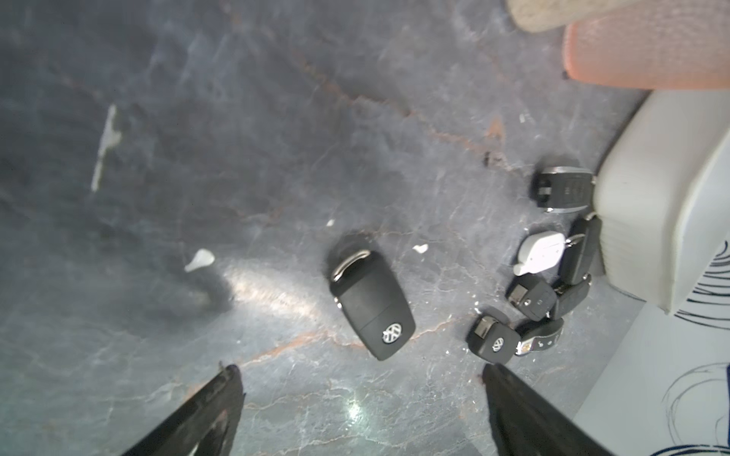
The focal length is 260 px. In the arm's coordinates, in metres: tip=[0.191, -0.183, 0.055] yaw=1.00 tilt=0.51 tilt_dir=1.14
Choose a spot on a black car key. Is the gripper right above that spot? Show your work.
Black car key: pixel (366, 290)
Where the gripper would land: (317, 300)
Offset right in the picture ≈ 0.021 m
Offset up in the picture ≈ 0.009 m
Picture right, in the arm's axes = (cos(yaw), sin(yaw)) = (cos(1.00), sin(1.00)) = (0.540, 0.841)
Picture up, in the arm's axes = (-sin(yaw), cos(yaw)) = (-0.841, 0.540)
Move = offset right · picture right + offset up · picture up = 0.021 · (0.540, 0.841) + 0.009 · (-0.841, 0.540) = (0.004, 0.023) m
Goal = tip + move = (0.191, -0.183) + (0.004, 0.023) = (0.195, -0.160) m
Length of the move = √(0.004² + 0.023²) = 0.023 m
Lined up (within 0.02 m)? 0.023 ≥ 0.02, so no
